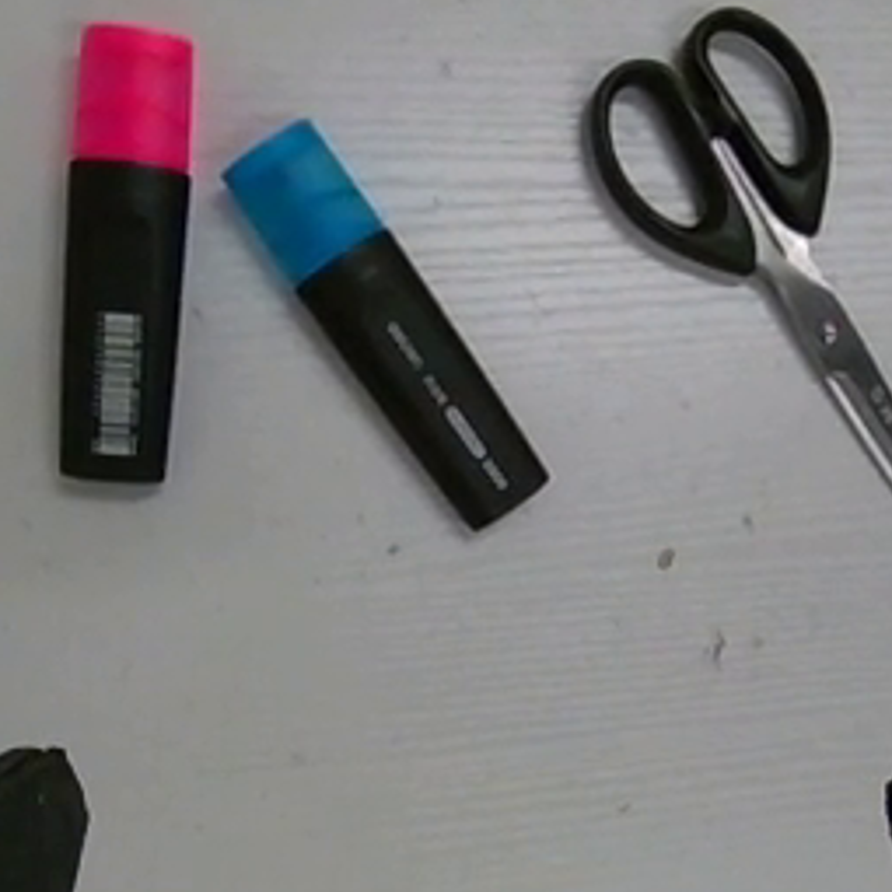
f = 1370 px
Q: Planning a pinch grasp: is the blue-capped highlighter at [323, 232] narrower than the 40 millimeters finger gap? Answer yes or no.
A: yes
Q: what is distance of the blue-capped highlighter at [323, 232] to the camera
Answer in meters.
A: 0.32 meters
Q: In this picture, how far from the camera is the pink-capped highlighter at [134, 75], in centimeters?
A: 31 centimeters
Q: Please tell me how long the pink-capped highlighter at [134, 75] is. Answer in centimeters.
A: 10 centimeters
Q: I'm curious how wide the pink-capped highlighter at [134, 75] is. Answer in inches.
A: 1 inch
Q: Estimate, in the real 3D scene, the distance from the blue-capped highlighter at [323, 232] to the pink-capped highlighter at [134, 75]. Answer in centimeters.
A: 5 centimeters
